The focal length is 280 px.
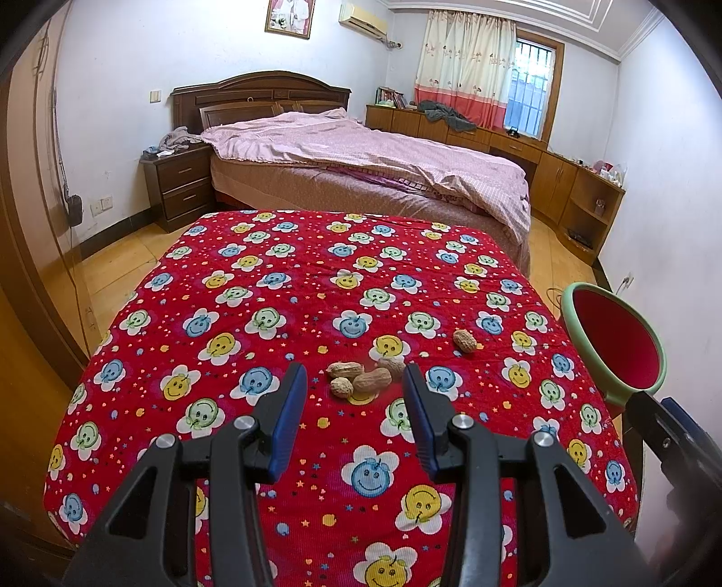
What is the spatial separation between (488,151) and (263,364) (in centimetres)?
335.6

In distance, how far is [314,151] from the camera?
1.250 m

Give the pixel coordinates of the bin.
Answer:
[623, 343]

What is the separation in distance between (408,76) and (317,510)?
4.285 m

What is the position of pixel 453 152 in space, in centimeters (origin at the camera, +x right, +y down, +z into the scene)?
(71.3, -108.4, 177.8)

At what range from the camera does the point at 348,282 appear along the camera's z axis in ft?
1.090

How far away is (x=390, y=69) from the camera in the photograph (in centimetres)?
294.2

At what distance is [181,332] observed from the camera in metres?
0.243

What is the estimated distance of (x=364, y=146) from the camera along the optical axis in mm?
1469

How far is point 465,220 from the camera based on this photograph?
915mm

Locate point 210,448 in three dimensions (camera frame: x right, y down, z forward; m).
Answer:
(-0.044, 0.045, 0.066)

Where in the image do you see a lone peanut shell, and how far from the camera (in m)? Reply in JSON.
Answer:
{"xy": [465, 341], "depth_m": 0.259}

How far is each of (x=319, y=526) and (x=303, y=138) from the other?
1.885 metres

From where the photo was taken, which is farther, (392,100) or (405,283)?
(392,100)

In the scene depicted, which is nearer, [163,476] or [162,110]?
[163,476]

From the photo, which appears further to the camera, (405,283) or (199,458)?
(405,283)

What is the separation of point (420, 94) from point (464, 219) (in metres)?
3.177

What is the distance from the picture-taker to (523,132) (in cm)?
259.3

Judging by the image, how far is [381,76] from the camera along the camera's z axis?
299.0 cm
